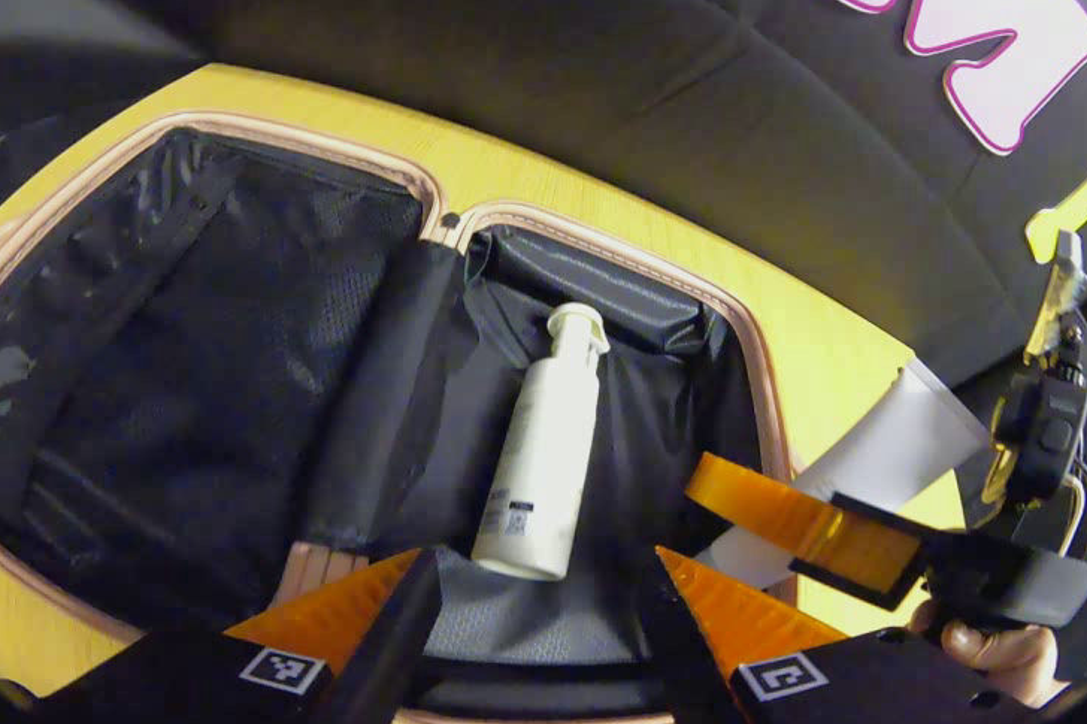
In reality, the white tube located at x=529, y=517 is 41 mm wide.
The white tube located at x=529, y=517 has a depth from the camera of 206 mm.
